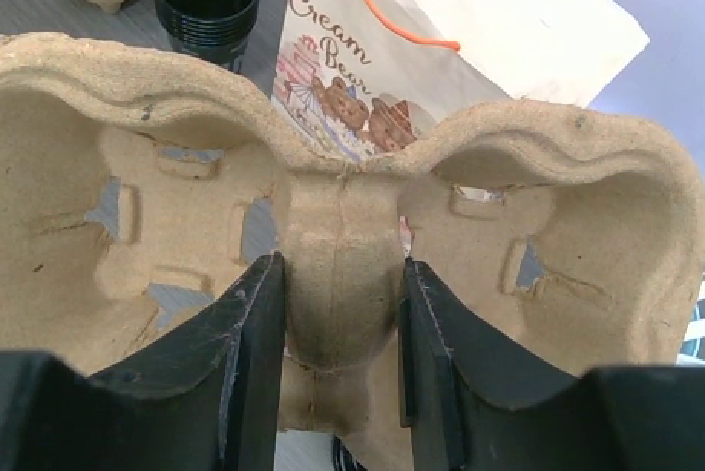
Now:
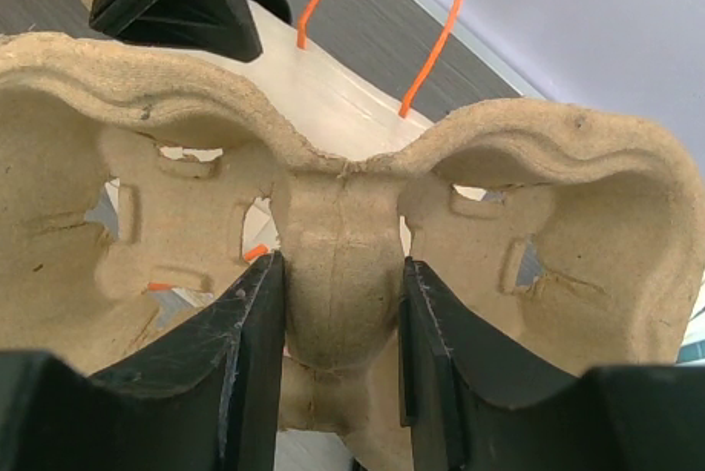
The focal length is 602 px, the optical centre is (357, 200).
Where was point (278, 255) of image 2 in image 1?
moved
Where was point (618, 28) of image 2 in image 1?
out of view
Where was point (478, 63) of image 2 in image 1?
hidden
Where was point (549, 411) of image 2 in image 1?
on the gripper
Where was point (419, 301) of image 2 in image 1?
on the gripper
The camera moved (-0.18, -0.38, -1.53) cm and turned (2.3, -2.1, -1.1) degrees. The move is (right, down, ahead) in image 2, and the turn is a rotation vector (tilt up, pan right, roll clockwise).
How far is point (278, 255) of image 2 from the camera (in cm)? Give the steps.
In image 1: it moved, so can't triangulate
Depth ~ 13.9 cm
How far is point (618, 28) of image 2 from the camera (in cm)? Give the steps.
In image 1: out of view, so can't triangulate
Depth ~ 61.4 cm
